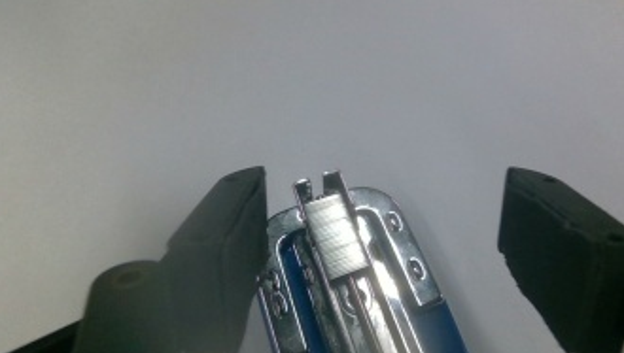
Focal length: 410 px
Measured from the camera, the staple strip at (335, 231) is 11.8 centimetres away.
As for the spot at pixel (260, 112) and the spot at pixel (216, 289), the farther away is the spot at pixel (260, 112).
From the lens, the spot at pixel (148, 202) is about 16.7 centimetres away.
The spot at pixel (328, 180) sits 12.1 centimetres from the camera.
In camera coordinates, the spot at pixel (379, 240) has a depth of 13.4 centimetres.
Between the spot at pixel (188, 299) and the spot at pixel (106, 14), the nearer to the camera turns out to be the spot at pixel (188, 299).
